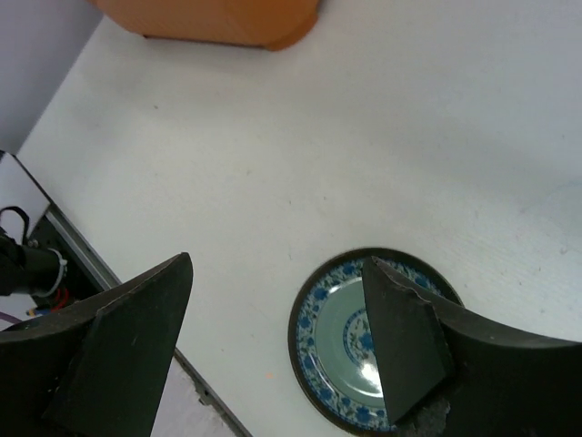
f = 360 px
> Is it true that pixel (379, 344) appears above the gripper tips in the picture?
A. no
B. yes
A
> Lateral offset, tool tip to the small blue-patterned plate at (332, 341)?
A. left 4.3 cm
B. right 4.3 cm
B
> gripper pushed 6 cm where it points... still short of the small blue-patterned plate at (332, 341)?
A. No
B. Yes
A
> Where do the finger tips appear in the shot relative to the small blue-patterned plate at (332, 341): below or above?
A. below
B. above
B
